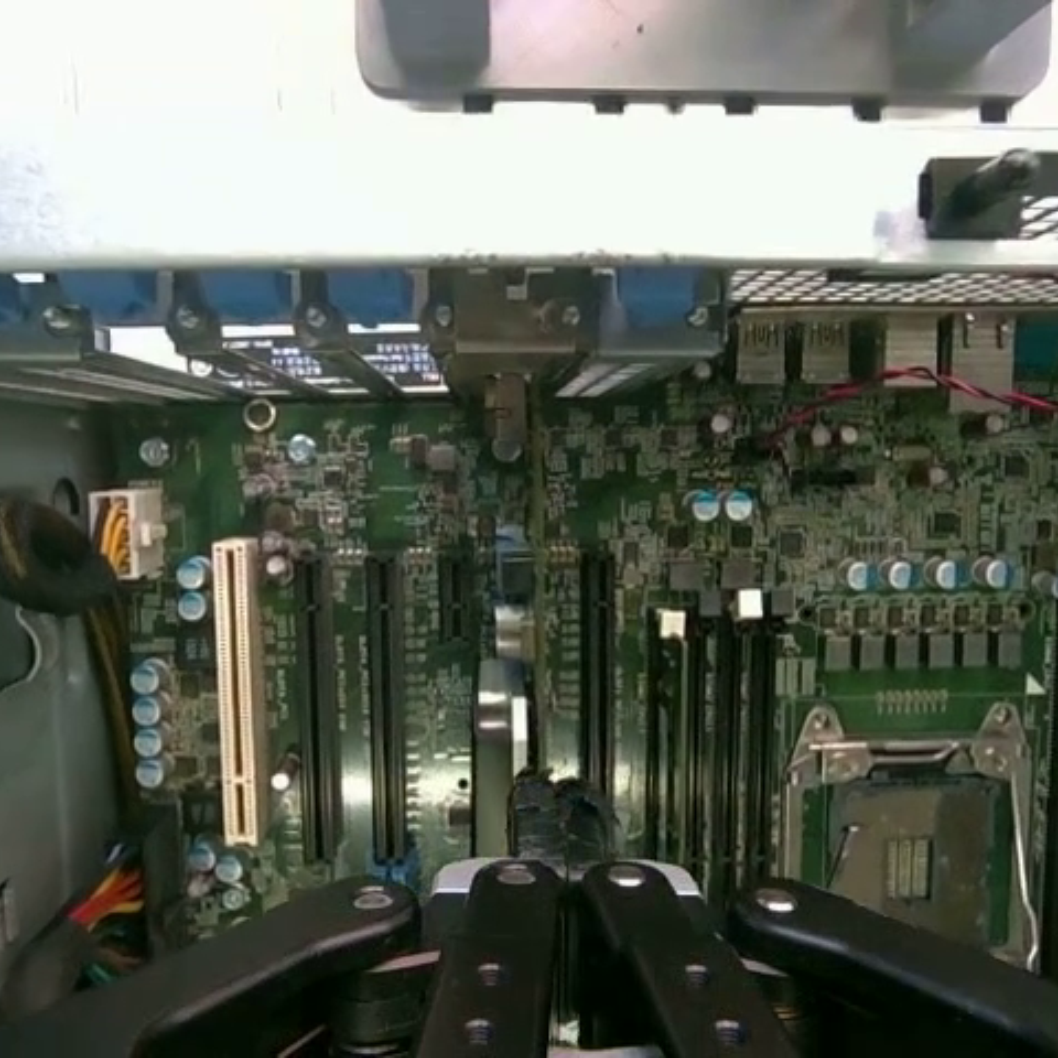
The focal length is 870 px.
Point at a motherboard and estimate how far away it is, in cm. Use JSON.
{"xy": [770, 622], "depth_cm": 24.0}
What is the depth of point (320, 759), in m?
0.252
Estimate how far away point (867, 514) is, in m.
0.254
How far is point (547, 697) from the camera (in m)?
0.255
